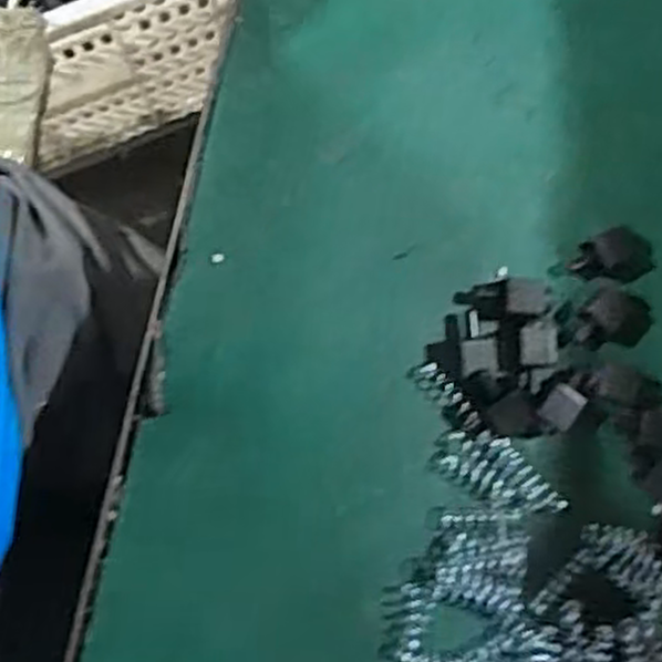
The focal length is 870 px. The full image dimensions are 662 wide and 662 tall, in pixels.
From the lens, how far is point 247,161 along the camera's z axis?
445 millimetres

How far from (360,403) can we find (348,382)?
12mm

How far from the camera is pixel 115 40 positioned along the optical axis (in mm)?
822

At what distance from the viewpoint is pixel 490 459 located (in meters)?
0.435

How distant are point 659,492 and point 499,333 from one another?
10.7 cm

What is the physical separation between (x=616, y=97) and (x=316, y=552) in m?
0.278

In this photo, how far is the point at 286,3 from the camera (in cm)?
44.9

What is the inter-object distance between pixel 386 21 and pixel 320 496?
247mm

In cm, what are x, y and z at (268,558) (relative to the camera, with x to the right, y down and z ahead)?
(-2.9, 10.5, 43.5)

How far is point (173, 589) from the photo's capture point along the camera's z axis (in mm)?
433

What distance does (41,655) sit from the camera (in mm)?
500

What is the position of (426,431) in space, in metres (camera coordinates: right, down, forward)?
(0.048, 0.047, 0.438)

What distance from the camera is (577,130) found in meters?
0.447

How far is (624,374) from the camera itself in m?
0.434

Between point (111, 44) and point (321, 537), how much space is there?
582mm

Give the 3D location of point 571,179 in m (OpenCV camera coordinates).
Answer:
(0.127, -0.080, 0.448)

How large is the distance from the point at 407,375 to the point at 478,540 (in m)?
0.083

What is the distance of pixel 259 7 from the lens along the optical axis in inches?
17.63
